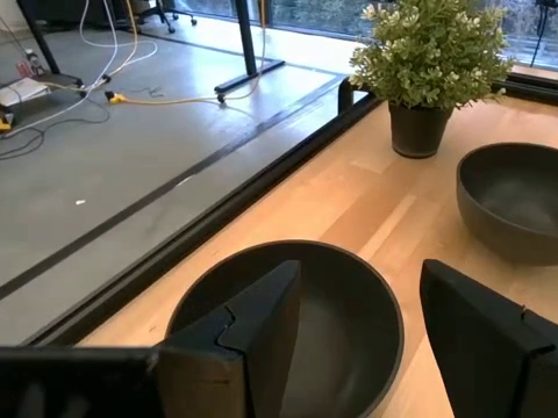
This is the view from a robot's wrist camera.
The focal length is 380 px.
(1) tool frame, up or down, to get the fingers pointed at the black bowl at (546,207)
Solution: Down
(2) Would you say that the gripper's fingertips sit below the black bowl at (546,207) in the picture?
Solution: Yes
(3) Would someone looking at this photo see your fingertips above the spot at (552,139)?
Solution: No
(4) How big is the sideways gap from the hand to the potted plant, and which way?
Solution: 0.100 m right
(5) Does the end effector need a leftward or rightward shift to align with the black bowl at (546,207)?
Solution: Right
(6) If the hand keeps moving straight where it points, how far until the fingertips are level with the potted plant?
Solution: 0.344 m
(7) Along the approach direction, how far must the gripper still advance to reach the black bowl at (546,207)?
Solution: 0.295 m
